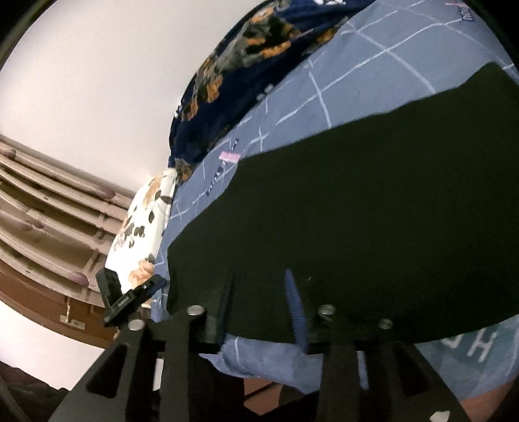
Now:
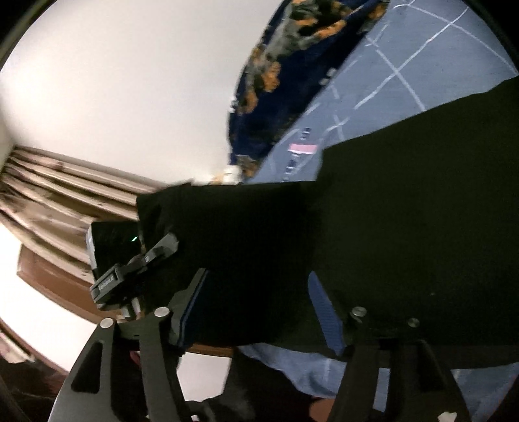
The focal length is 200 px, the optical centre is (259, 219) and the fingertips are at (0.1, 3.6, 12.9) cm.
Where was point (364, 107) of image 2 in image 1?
[283, 123]
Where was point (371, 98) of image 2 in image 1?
[291, 115]
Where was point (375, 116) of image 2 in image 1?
[290, 131]
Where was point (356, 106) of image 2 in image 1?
[277, 122]
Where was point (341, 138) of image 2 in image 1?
[260, 150]
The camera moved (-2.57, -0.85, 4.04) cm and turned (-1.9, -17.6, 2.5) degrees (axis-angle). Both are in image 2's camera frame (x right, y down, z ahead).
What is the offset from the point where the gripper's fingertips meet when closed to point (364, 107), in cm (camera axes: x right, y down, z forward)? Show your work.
Same point in image 1: (283, 123)
Lens distortion: too large to triangulate
Depth ≈ 19.6 cm
Right of the camera ≈ 13.2 cm
Down from the camera ≈ -14.1 cm
From the fingertips = (right, down, depth) - fingertips = (13.2, -14.1, 19.6) - (0.1, 3.6, 12.9) = (13.1, -17.7, 6.7) cm
Between the fingers? no
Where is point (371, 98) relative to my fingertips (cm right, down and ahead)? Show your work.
Same point in image 1: (291, 115)
Lens distortion: too large to triangulate
Depth ≈ 18.4 cm
Right of the camera ≈ 13.8 cm
Down from the camera ≈ -15.0 cm
From the fingertips = (right, down, depth) - fingertips = (13.8, -15.0, 18.4) - (0.1, 3.6, 12.9) = (13.7, -18.6, 5.5) cm
Between the fingers? no
